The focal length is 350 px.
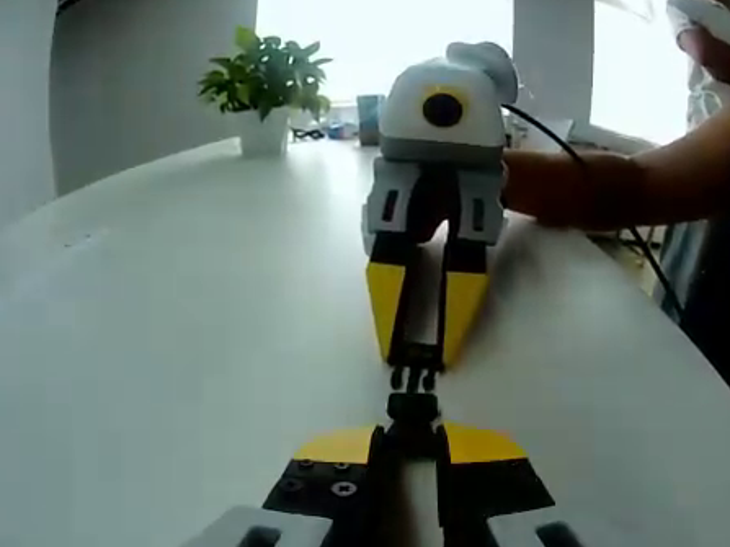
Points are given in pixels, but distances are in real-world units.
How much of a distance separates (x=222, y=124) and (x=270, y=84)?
171.8 centimetres

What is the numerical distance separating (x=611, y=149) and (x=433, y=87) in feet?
8.51

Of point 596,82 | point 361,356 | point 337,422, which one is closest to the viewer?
point 337,422

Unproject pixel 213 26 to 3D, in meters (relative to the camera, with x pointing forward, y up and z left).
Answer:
(1.826, 1.726, 1.142)

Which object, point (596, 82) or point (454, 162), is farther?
point (596, 82)

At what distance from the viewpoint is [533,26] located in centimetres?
166.0

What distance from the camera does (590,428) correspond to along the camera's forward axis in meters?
0.12

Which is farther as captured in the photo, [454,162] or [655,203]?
[655,203]

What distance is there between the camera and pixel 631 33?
1.51 metres

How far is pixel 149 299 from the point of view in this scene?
0.721 feet

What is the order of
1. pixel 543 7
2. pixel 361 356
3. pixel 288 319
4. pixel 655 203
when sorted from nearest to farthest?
1. pixel 361 356
2. pixel 288 319
3. pixel 655 203
4. pixel 543 7

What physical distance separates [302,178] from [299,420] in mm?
467

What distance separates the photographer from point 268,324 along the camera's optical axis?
0.20m

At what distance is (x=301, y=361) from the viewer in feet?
0.56

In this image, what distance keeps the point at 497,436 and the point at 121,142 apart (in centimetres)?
316.2

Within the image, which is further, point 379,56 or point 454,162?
point 379,56

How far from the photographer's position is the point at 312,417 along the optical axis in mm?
137

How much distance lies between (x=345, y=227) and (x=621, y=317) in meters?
0.26

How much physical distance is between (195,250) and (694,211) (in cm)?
52.9

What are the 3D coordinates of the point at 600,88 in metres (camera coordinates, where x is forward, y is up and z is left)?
(1.775, 1.321, -1.640)

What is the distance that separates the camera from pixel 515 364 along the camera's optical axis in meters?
0.16

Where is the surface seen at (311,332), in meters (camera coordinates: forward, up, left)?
(0.191, -0.033, 0.030)

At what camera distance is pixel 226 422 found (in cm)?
13.2
